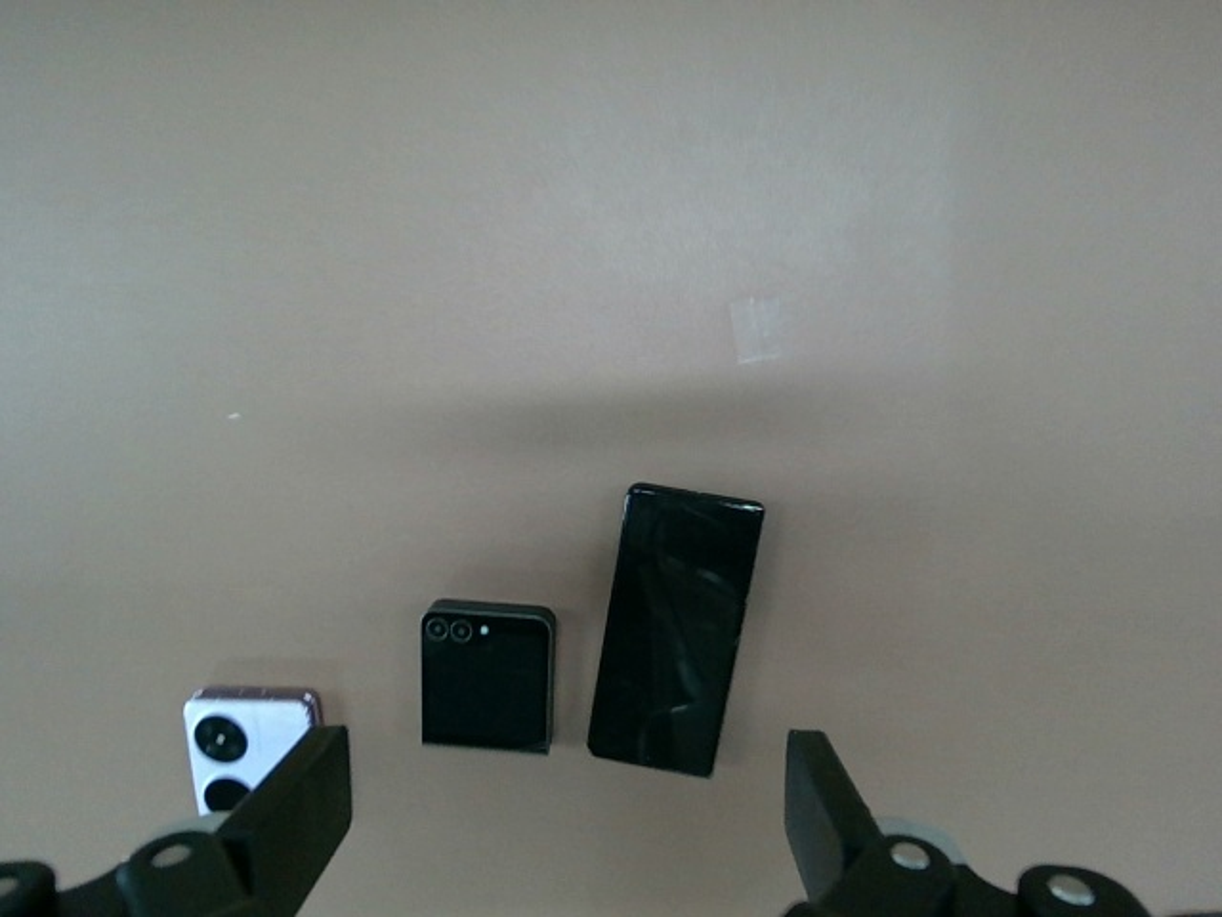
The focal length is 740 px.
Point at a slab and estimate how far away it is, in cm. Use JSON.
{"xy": [676, 627], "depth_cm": 39.1}
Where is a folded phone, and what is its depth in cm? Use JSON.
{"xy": [487, 677], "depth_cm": 40.2}
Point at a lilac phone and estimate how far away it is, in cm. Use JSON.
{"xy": [249, 749], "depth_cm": 42.2}
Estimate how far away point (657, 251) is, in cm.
36.2
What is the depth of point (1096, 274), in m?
0.350
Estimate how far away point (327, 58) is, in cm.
35.2
